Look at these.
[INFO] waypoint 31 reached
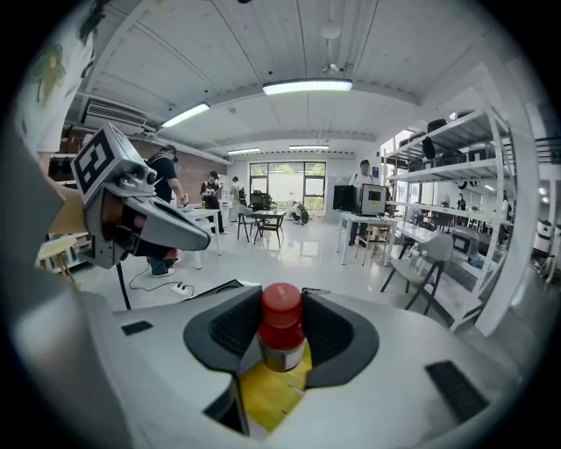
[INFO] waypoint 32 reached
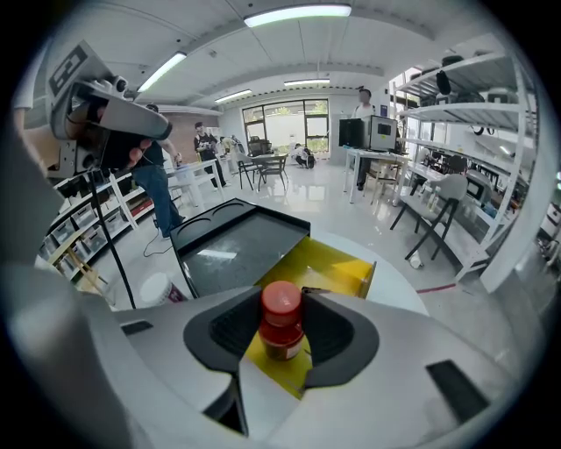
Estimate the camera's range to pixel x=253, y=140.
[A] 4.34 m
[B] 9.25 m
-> [A]
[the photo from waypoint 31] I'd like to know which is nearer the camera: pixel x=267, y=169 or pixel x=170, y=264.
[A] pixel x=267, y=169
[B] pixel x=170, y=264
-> [B]
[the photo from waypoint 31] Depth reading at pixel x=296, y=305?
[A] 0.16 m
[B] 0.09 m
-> [B]
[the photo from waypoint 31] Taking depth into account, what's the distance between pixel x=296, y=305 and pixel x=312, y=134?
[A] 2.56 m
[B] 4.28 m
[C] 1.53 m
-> [B]
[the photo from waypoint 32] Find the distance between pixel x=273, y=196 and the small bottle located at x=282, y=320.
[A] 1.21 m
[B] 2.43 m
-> [B]
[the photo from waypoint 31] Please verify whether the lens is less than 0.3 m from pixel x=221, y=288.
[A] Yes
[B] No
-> [B]
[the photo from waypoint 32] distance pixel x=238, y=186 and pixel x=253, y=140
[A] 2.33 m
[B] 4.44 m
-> [A]
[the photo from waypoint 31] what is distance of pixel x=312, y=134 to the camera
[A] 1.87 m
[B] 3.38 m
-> [B]
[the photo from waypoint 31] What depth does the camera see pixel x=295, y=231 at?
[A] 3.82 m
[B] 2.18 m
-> [A]
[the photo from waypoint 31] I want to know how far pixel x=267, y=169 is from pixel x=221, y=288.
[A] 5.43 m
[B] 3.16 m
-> [A]
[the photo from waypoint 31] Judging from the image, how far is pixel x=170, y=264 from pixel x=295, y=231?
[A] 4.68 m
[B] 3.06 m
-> [B]
